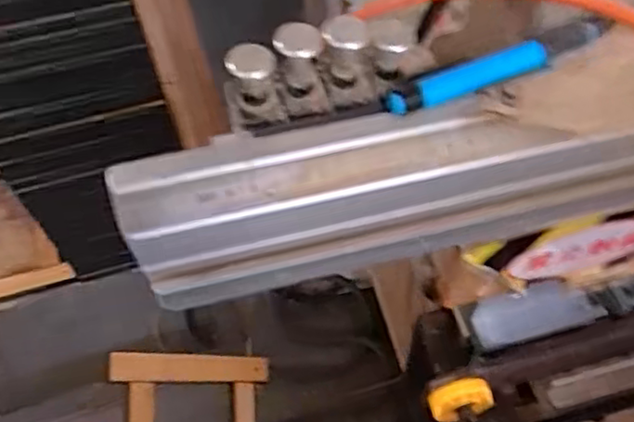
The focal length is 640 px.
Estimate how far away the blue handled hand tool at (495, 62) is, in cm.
30.3
